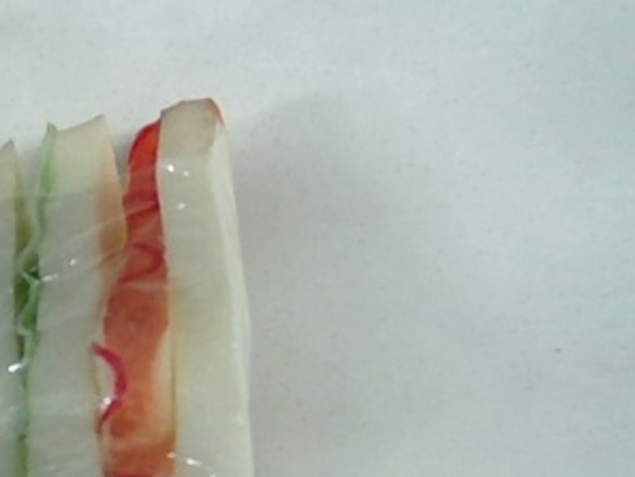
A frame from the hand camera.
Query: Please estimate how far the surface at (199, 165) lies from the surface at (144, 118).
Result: 5.3 centimeters
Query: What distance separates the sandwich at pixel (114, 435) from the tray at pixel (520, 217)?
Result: 13.2 centimeters
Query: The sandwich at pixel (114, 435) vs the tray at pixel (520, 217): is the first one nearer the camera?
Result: yep
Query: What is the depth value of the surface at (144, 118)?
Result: 19.6 centimeters
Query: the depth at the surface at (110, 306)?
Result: 12.9 centimeters
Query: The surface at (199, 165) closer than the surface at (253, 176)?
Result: yep
